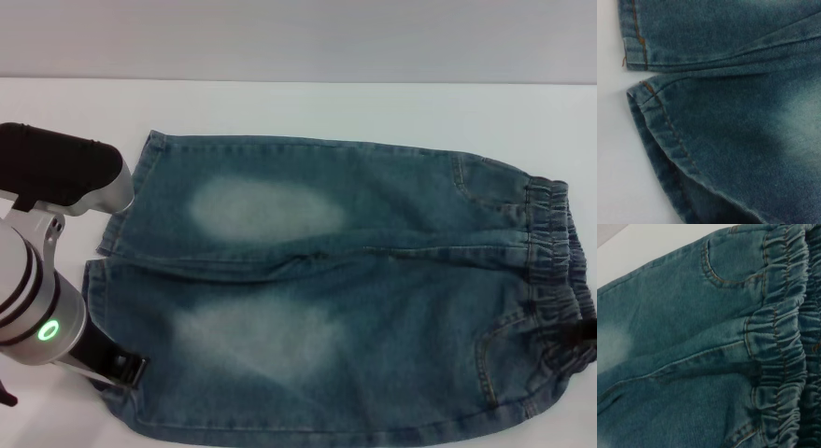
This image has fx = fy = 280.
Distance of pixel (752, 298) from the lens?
~27.2 cm
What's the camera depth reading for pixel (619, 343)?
~39.2 cm
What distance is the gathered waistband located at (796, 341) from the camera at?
~22.1 cm
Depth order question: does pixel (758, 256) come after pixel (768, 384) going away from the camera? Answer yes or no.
Yes
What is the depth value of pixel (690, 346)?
~26.6 cm
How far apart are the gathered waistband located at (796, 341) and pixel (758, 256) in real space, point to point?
~10.3 cm
